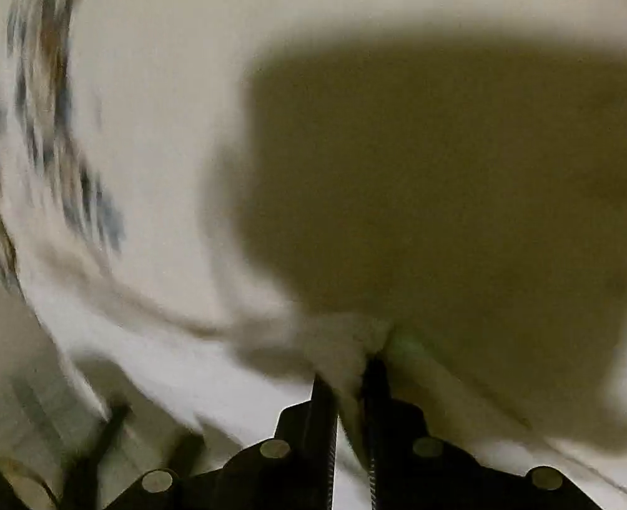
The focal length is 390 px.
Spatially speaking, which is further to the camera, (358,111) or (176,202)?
(176,202)

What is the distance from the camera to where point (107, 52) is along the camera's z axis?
0.414 ft

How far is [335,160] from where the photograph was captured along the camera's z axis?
0.083 m

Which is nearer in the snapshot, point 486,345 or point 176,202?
point 486,345

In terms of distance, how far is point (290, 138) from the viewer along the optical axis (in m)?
0.088

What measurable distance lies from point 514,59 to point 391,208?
40 mm

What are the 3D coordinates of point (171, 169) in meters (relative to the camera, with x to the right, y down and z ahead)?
(-0.047, -0.028, 0.118)

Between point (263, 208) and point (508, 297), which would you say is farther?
point (263, 208)

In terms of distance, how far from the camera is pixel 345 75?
0.074m

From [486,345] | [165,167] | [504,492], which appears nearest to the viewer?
[504,492]

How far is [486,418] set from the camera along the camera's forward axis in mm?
87

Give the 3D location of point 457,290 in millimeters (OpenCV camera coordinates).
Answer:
(31, 8, 79)

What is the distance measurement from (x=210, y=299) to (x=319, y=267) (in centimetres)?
5.2

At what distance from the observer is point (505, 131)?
60 millimetres

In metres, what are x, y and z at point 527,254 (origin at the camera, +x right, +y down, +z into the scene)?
(0.042, -0.001, 0.066)

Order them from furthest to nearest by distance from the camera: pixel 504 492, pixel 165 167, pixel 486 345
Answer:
pixel 165 167 > pixel 486 345 > pixel 504 492

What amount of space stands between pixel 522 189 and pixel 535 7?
3.5 centimetres

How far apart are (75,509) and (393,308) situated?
8.41 inches

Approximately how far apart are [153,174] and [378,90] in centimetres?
8.8

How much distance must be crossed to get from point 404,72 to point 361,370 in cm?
7.6

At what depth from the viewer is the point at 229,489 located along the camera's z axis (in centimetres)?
6.3

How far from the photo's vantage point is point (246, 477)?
0.067m

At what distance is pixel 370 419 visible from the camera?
0.088 m
